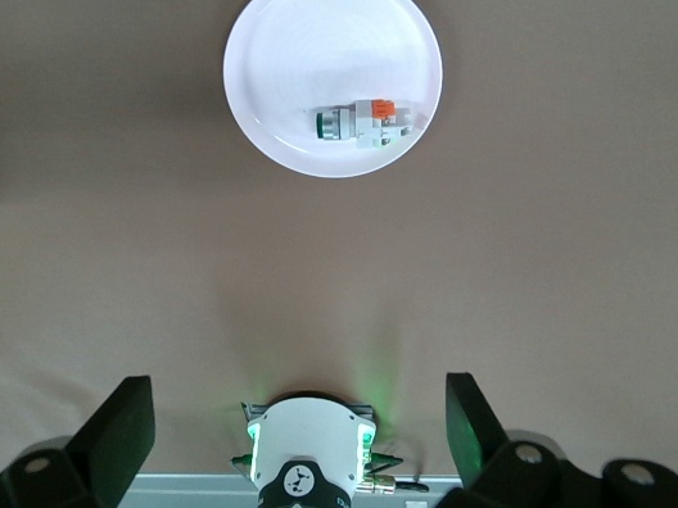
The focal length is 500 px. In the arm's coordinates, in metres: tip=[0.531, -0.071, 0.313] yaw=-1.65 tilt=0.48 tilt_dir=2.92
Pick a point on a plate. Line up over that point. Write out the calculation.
Plate: at (331, 36)
Where the gripper would land: (342, 65)
Error right in the image ≈ -0.009 m
Error up in the image ≈ 0.024 m
Image right, in the arm's axes = (cos(yaw), sin(yaw)) = (cos(-1.65), sin(-1.65)) = (-0.079, -0.997)
Image up, in the arm's axes = (-sin(yaw), cos(yaw)) = (0.997, -0.079)
Move = error right × image right + error up × image up = -0.009 × (-0.079, -0.997) + 0.024 × (0.997, -0.079) = (0.025, 0.007) m
Target = tip + move = (0.531, -0.071) + (0.025, 0.007) = (0.556, -0.064) m
Length of the move = √(0.025² + 0.007²) = 0.026 m
Lined up before the move (within 0.02 m)? 0.026 ≥ 0.02, so no
